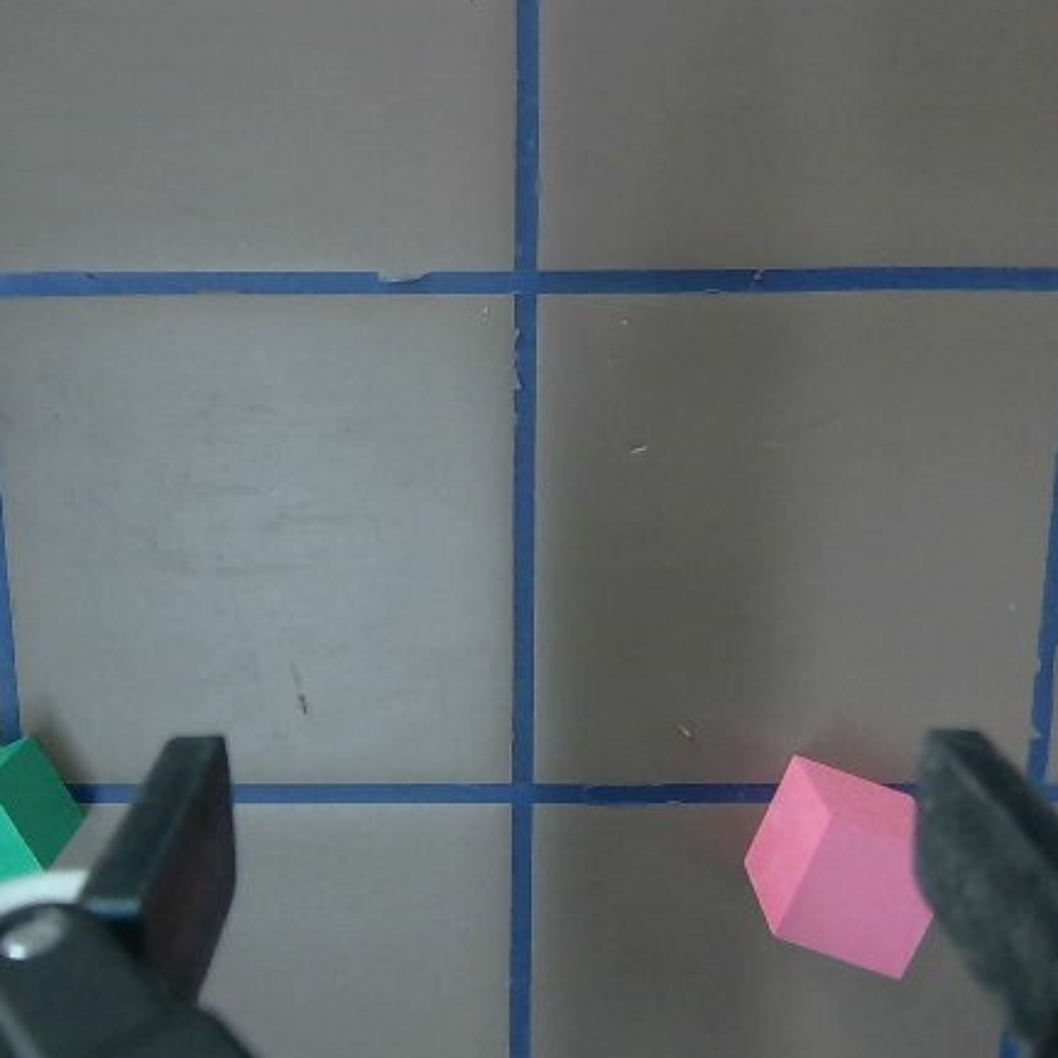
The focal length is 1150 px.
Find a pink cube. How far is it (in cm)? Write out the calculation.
Pixel: (826, 863)
Edges: (817, 948), (875, 784)
Span in pixels = sqrt((875 - 817)**2 + (948 - 784)**2) = 174 px
Physical span ~ 7.7 cm
Distance = focal length * physical span / span in pixels = 1150 * 7.7 / 174 = 50.9 cm
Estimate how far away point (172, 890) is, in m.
0.119
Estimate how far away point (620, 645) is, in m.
0.522
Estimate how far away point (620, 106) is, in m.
0.479
